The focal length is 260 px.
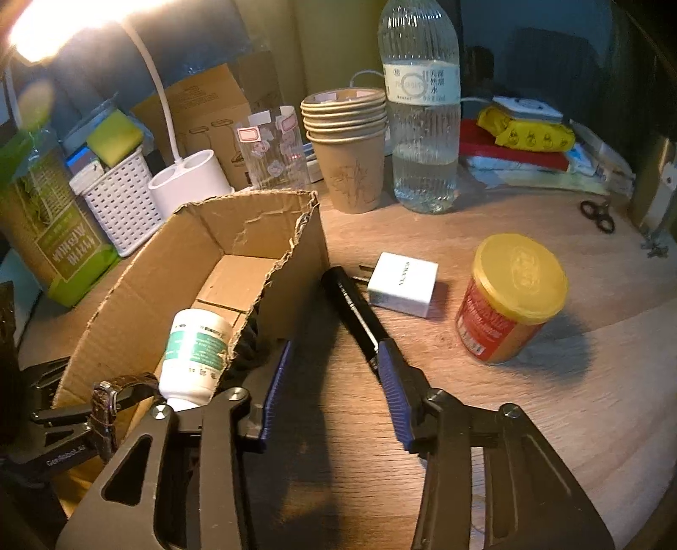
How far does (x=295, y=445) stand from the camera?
12.6 centimetres

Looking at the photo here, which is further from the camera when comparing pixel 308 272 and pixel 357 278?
pixel 357 278

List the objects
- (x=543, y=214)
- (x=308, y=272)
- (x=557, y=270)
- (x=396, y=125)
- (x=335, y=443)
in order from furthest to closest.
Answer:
(x=543, y=214), (x=396, y=125), (x=308, y=272), (x=335, y=443), (x=557, y=270)

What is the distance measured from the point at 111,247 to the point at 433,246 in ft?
1.332

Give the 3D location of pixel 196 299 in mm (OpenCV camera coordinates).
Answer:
(-122, 21, 207)

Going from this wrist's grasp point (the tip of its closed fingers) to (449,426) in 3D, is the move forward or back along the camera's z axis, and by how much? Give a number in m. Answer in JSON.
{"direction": "back", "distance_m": 0.067}

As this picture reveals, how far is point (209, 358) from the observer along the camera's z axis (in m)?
0.131

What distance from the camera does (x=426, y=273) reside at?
0.542 feet

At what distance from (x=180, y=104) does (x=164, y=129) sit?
49 millimetres

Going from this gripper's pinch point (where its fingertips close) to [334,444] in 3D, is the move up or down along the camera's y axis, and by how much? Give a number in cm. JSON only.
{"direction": "down", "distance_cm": 5.8}

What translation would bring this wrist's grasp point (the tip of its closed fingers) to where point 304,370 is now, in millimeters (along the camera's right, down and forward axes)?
(-20, 23, 27)

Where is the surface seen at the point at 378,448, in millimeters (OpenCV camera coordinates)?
(24, 95, 120)

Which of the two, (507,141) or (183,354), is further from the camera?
(507,141)

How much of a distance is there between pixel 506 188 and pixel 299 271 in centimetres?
26.4

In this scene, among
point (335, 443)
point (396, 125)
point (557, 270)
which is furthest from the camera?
point (396, 125)

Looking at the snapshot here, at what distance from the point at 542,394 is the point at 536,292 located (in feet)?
0.255

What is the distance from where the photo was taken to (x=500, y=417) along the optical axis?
6.4 centimetres

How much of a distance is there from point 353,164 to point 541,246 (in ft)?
0.519

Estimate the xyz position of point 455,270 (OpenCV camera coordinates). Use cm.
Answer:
(9.5, -0.5, 19.0)

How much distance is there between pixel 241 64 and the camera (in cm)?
19.9

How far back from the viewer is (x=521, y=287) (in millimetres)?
101

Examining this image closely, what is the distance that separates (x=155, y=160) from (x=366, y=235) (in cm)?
31.3

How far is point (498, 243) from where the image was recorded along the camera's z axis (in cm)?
12.0

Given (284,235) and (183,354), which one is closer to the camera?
(183,354)

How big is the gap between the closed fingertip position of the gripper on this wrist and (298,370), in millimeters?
43

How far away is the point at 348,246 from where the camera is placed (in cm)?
22.4

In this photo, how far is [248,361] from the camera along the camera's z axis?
0.337 feet
